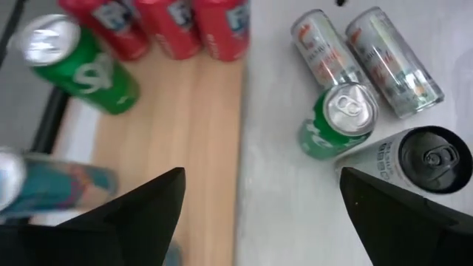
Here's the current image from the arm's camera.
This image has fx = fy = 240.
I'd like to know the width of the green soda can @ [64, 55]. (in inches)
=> approx. 2.3 inches
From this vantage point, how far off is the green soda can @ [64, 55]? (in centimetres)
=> approx. 21.2 centimetres
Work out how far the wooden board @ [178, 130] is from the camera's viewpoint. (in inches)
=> approx. 12.4 inches
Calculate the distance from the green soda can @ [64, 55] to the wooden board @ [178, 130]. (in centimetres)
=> approx. 14.4 centimetres
